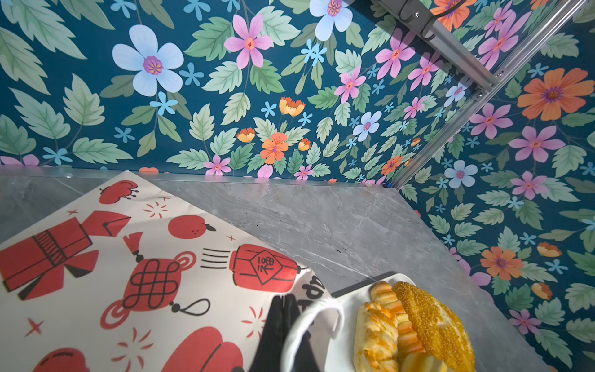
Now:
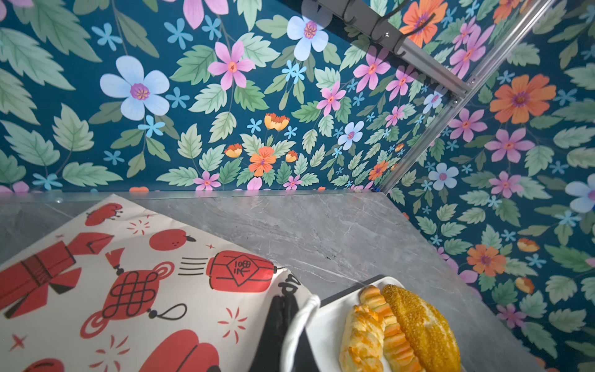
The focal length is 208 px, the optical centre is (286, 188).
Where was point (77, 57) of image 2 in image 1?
[89, 22]
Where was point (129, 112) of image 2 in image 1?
[141, 87]
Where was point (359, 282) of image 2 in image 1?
[370, 277]
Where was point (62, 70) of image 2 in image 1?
[74, 37]
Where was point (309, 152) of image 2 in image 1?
[322, 141]
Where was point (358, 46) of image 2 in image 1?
[383, 27]
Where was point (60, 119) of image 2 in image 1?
[71, 90]
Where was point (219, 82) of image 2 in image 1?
[235, 60]
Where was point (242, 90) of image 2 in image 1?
[258, 70]
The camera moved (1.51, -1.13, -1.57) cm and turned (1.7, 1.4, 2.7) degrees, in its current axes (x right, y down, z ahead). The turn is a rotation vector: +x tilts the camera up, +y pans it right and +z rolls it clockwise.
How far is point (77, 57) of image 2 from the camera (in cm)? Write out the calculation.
Same point in image 1: (89, 22)
Lens distortion: small, but non-square pixels can throw off triangulation
Estimated depth ≈ 26.9 cm
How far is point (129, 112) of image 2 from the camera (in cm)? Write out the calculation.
Same point in image 1: (141, 87)
Lens distortion: small, but non-square pixels can throw off triangulation
Estimated depth ≈ 33.4 cm
